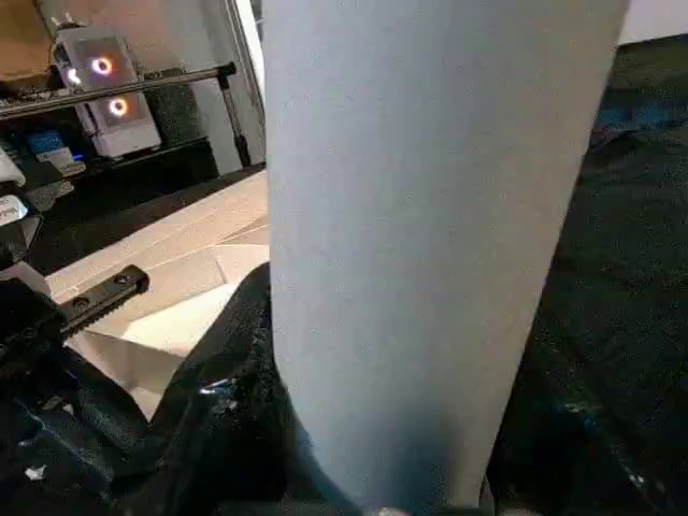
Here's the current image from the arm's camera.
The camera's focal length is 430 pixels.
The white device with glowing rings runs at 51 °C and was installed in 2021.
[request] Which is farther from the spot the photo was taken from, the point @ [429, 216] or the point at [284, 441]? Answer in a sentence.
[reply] Depth comparison of the point @ [429, 216] and the point at [284, 441]: the farther is the point at [284, 441].
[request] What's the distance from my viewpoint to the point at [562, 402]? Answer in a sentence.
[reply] The point at [562, 402] sits 0.062m from the camera.
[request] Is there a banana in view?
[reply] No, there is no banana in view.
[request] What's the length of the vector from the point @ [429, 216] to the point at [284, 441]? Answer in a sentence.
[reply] The estimated distance from the point at [284, 441] to the point @ [429, 216] is 0.049m.
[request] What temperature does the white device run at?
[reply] The white device runs at 51 °C.
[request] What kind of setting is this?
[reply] A cluttered indoor workspace
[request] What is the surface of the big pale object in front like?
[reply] It looks smooth and plain, with no printed pattern.
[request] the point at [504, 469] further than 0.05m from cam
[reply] yes
